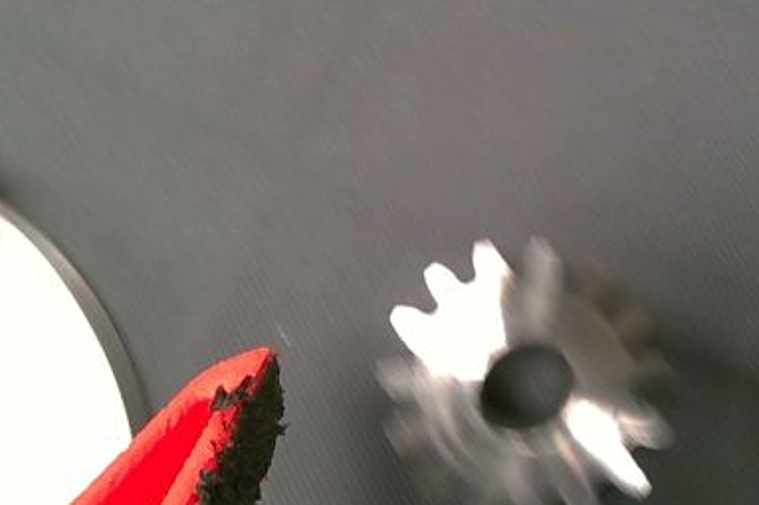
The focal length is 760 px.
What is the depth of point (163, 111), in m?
0.14
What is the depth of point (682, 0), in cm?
14.0
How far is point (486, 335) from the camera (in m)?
0.13
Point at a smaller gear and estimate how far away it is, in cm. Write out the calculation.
Position in the image: (528, 391)
Edge pixels: (430, 290), (636, 496)
Size in pixels = √((636 - 430)² + (496 - 290)²) = 291 px
Real size ≈ 5.0 cm
Distance from the camera = focal length × real size / size in pixels = 760 × 5.0 / 291 = 13.1 cm
